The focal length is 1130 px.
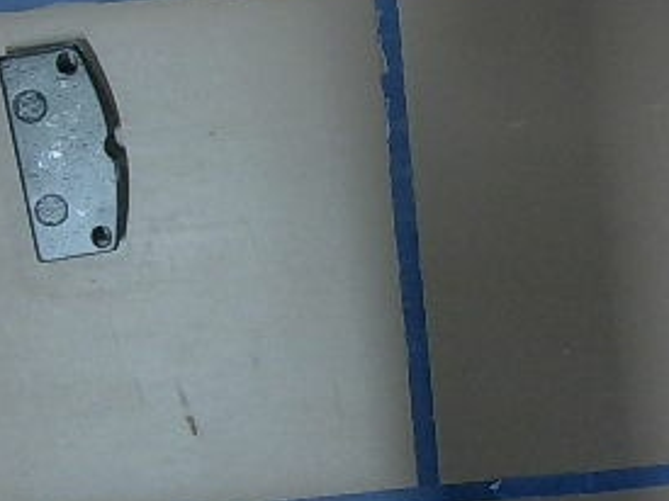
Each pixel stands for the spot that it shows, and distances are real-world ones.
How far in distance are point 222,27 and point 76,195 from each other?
9.4 cm

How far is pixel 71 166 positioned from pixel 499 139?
0.181 meters

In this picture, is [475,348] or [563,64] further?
[475,348]

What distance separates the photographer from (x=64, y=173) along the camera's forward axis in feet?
1.546

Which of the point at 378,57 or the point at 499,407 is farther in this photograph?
the point at 499,407

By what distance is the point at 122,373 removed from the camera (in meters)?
0.504

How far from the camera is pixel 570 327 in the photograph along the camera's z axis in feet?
1.644

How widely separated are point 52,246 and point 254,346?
9.7 cm

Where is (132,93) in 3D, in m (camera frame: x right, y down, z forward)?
(-0.085, -0.066, 0.472)

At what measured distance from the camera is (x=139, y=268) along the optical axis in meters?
0.492

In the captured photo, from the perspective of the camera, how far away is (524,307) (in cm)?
49.9

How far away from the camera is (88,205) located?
47.5cm

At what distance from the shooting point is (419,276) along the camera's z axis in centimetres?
49.4

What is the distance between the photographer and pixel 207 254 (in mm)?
490

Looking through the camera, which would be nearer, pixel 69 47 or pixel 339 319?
pixel 69 47

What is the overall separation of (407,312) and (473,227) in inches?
1.86

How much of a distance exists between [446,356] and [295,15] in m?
0.163

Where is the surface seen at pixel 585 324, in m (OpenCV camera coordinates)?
(0.110, 0.032, 0.501)

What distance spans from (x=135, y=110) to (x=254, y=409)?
142 mm

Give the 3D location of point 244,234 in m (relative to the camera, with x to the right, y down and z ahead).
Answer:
(-0.039, -0.007, 0.488)

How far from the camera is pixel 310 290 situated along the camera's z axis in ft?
1.625
